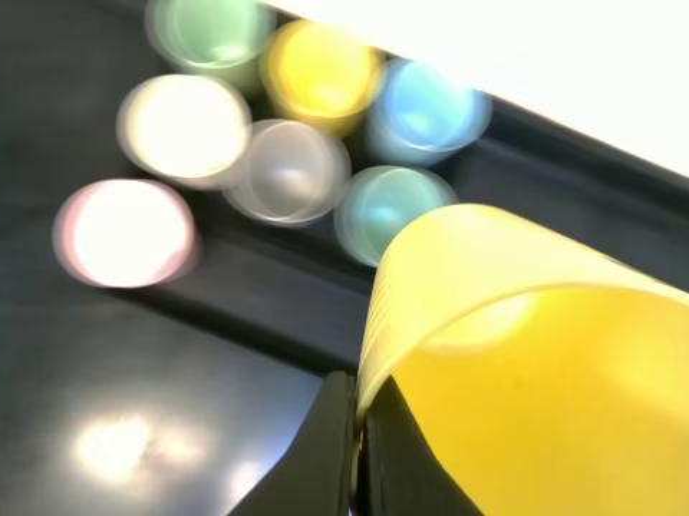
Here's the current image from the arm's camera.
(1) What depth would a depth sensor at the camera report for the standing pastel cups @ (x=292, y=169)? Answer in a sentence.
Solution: The camera depth at the standing pastel cups @ (x=292, y=169) is 13.4 inches.
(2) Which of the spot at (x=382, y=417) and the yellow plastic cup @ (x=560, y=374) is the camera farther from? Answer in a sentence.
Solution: Looking at the spot at (x=382, y=417) and the yellow plastic cup @ (x=560, y=374), the one further back is the yellow plastic cup @ (x=560, y=374).
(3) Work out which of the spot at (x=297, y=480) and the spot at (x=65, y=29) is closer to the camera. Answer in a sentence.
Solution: Out of the spot at (x=297, y=480) and the spot at (x=65, y=29), closest to the camera is the spot at (x=297, y=480).
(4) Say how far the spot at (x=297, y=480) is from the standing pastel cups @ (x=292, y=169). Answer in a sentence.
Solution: Taking depth into account, the spot at (x=297, y=480) and the standing pastel cups @ (x=292, y=169) are 11.6 inches apart.
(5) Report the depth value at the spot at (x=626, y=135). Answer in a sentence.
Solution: From where the picture was taken, the spot at (x=626, y=135) is about 16.6 inches away.
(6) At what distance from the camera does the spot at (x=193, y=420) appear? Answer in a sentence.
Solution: The distance between the lens and the spot at (x=193, y=420) is 15.2 inches.
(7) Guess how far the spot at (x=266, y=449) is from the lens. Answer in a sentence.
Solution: The camera's distance to the spot at (x=266, y=449) comes out to 15.4 inches.
